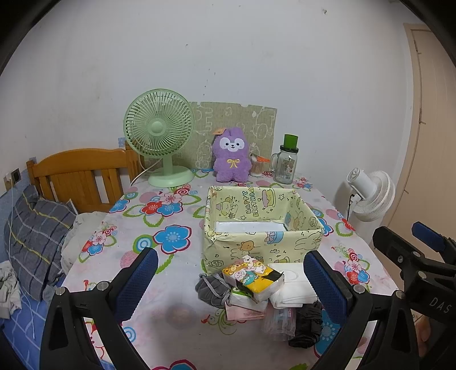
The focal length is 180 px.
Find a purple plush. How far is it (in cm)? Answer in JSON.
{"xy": [230, 147], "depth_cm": 60.9}
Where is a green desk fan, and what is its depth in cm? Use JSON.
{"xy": [159, 122], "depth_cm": 42.0}
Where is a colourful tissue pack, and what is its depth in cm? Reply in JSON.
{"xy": [254, 278], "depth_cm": 20.2}
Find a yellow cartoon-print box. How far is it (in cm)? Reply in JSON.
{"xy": [228, 203], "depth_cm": 37.8}
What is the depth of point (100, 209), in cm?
75.2
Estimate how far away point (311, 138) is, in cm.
70.9
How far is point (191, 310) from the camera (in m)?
0.22
